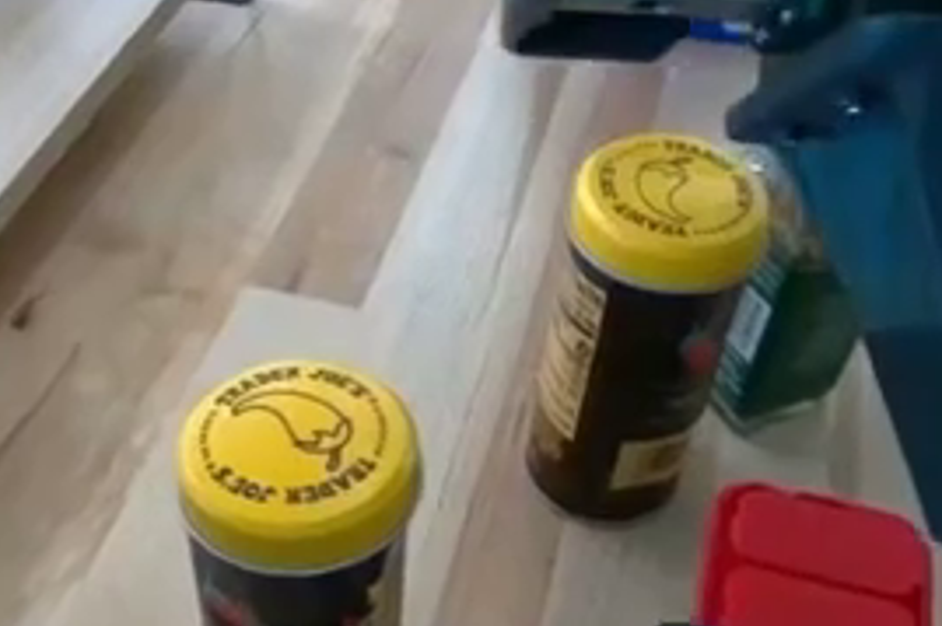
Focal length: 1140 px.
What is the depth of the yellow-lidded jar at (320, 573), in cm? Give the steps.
Physical span ≈ 4.2 cm
Opposite edges: (194, 573), (400, 573)
Span in pixels = 400 - 194 = 206 px
Distance from the camera = focal length * physical span / span in pixels = 1140 * 4.2 / 206 = 23.2 cm
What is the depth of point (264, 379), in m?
0.236
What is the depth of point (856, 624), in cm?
22.5
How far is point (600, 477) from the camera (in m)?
0.335
